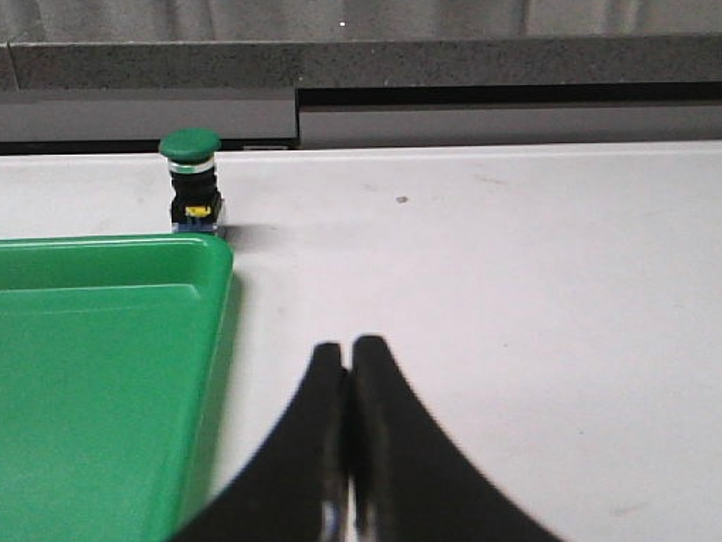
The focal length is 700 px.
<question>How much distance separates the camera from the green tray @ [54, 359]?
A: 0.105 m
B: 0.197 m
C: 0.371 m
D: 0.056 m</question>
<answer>C</answer>
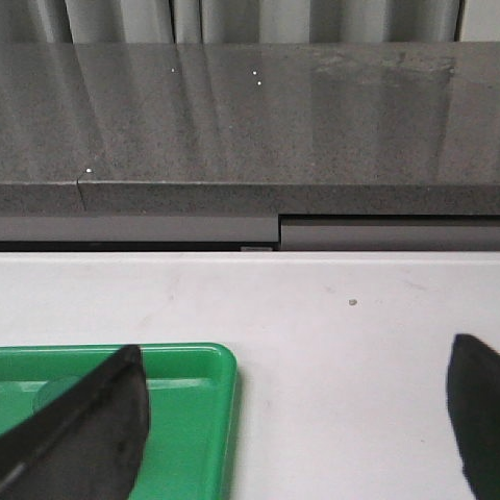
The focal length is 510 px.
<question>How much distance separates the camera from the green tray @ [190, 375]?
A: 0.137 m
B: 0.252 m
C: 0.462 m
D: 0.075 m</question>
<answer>C</answer>
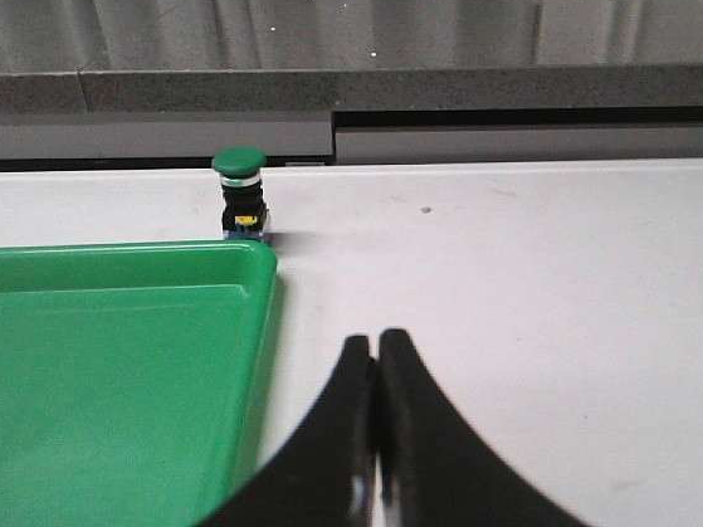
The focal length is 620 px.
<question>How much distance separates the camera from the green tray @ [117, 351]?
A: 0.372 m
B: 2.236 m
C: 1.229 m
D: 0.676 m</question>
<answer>A</answer>
